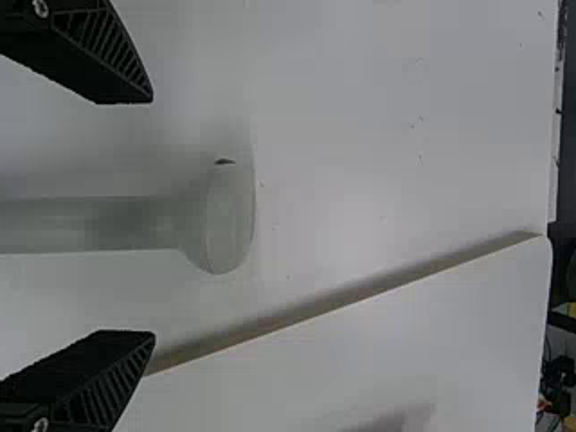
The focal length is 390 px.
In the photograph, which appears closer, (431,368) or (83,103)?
(83,103)

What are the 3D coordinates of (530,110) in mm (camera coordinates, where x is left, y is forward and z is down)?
(-275, 432, -120)

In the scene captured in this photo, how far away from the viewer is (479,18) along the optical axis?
0.376 meters

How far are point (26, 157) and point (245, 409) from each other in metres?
0.229

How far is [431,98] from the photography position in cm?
36.2

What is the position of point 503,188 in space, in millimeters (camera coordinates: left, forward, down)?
(-241, 429, -31)

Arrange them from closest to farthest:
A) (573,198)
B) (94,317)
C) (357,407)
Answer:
(94,317) < (357,407) < (573,198)

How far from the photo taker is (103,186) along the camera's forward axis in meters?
0.249

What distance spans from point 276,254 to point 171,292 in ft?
0.273

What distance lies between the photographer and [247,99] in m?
0.283

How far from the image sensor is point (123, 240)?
218 mm

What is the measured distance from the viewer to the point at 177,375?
268 millimetres

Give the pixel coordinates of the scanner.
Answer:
[227,215]

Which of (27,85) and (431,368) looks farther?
(431,368)

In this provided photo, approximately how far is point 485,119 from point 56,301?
411 mm

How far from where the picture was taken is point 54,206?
213mm

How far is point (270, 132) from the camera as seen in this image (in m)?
0.294

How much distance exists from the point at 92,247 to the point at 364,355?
24.3 cm
